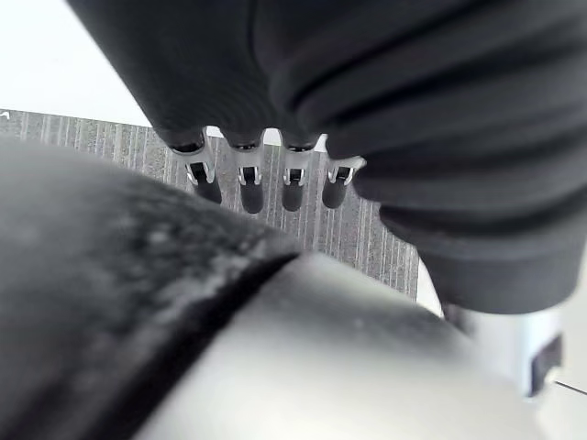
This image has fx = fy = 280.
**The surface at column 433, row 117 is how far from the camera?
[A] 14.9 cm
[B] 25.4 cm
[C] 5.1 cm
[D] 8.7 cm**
[C] 5.1 cm

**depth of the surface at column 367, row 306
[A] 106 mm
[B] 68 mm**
[B] 68 mm

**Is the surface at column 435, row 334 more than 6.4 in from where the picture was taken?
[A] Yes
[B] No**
[B] No

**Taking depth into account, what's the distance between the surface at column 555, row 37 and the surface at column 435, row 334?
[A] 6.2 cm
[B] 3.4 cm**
[A] 6.2 cm

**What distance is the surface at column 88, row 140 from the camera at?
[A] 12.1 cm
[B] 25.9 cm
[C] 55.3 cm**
[C] 55.3 cm

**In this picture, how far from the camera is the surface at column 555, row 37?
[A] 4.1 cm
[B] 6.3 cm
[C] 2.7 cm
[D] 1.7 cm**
[A] 4.1 cm

